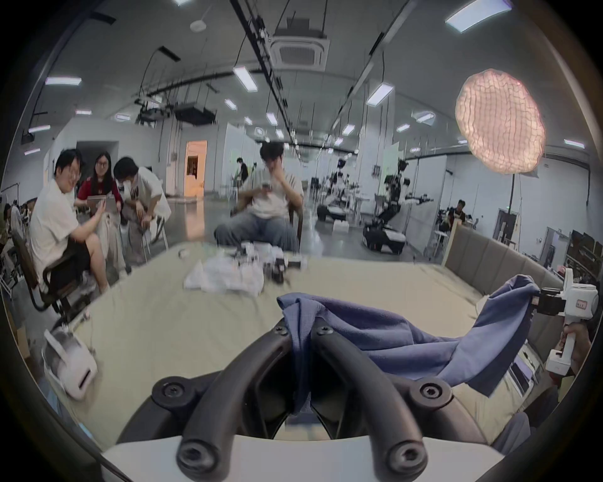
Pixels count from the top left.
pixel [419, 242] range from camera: 2.8m
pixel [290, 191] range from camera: 1.5m
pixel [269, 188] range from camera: 1.5m
